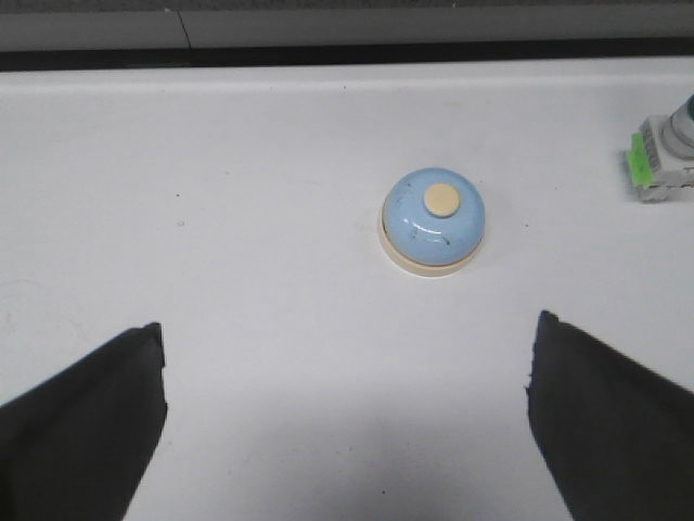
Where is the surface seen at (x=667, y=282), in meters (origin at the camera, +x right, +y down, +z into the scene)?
(0.187, 0.027, 0.314)

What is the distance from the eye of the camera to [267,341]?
0.30m

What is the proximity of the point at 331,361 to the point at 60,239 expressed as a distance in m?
0.18

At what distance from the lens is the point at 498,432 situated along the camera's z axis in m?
0.28

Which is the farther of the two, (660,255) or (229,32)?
(229,32)

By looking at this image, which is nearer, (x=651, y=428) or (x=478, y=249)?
(x=651, y=428)

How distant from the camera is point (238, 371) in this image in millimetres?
293

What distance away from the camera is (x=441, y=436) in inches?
11.14

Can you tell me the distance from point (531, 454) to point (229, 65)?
1.006 ft

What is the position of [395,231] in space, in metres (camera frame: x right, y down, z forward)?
(0.027, -0.003, 0.302)

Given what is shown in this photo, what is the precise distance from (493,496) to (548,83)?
0.26m

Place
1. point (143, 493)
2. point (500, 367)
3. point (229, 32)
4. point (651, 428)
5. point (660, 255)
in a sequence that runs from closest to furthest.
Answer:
point (651, 428), point (143, 493), point (500, 367), point (660, 255), point (229, 32)

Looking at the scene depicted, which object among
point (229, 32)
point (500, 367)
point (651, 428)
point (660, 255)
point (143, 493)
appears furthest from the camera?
point (229, 32)

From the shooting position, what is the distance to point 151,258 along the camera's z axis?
0.32m

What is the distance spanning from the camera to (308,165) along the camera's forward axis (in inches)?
13.45

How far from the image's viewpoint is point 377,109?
35.9cm

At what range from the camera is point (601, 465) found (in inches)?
3.20

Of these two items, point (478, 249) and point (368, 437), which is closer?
point (368, 437)

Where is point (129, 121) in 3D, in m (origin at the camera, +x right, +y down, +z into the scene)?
(-0.143, -0.075, 0.350)

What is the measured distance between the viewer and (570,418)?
0.09 metres

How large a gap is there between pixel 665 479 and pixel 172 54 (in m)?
0.37

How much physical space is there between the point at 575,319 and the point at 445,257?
0.279 ft

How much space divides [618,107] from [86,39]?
35.4 centimetres
